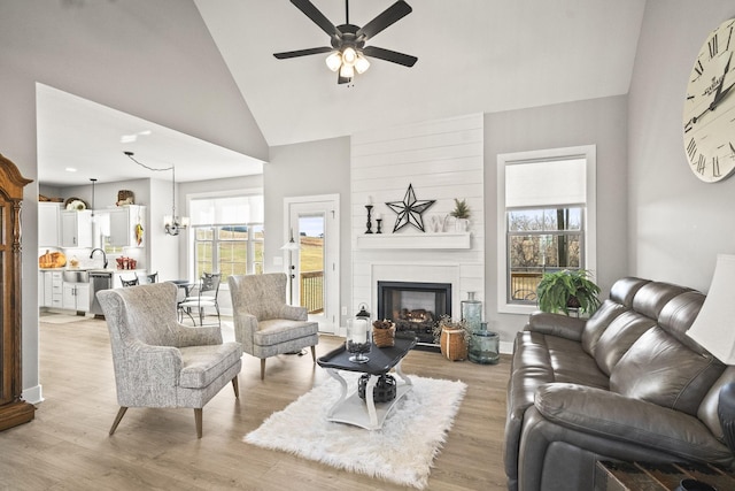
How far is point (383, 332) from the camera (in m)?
3.631
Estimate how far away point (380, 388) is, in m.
2.959
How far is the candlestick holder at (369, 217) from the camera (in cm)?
525.0
